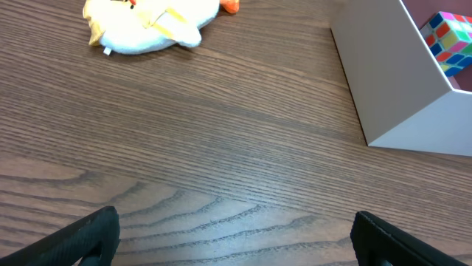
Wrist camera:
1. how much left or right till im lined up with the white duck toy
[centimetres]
left by 9.0
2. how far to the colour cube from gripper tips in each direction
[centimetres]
right by 26.5, up by 5.5, forward by 25.6
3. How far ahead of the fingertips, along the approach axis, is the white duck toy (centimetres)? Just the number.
16.3
